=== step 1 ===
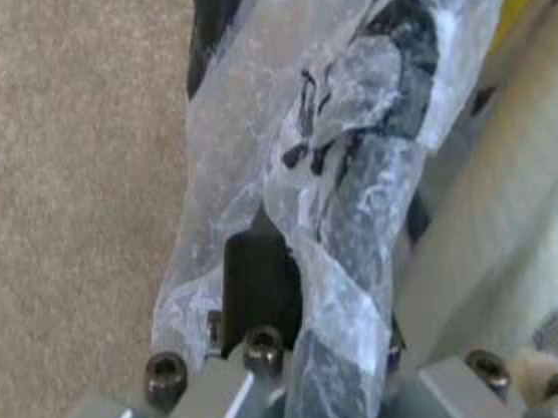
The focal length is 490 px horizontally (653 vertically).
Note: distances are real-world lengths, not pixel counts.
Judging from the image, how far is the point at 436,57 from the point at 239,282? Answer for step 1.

2.4 inches

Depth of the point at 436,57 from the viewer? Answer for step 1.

4.2 inches

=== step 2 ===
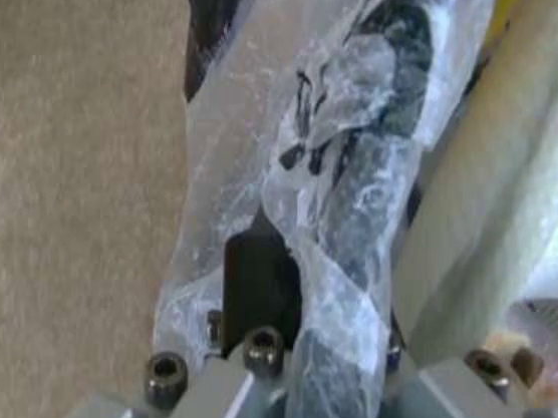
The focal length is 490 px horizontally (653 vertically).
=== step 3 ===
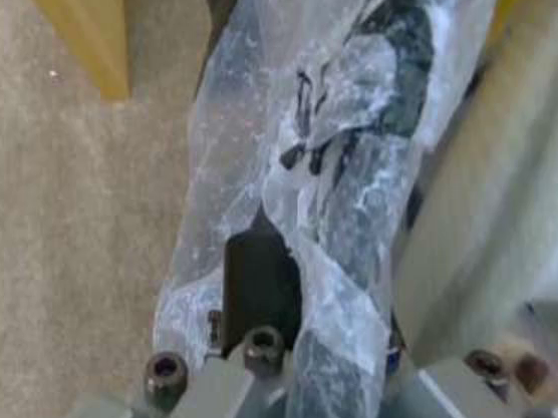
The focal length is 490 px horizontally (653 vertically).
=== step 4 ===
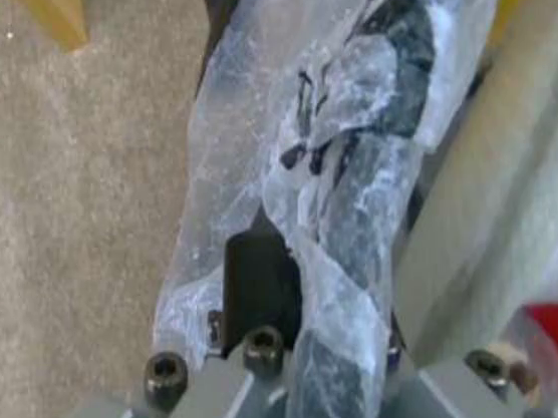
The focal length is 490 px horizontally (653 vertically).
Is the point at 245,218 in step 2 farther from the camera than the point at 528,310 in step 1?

Yes

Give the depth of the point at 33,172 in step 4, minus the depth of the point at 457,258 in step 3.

13.0 inches

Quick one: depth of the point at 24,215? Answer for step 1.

16.6 inches

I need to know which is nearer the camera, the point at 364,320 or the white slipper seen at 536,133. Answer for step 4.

The point at 364,320

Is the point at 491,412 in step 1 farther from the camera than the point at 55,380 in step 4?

No

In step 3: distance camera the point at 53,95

20.0 inches

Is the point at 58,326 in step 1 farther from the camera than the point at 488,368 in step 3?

Yes

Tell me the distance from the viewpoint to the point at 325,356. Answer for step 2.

3.8 inches

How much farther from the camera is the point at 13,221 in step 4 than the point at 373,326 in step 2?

14.1 inches

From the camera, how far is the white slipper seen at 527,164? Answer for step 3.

4.9 inches

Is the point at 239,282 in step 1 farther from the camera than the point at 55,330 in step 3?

No

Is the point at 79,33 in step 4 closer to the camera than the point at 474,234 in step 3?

No

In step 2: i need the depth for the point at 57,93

18.0 inches

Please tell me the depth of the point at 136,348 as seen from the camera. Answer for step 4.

16.5 inches

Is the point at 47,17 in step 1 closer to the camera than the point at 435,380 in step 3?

No

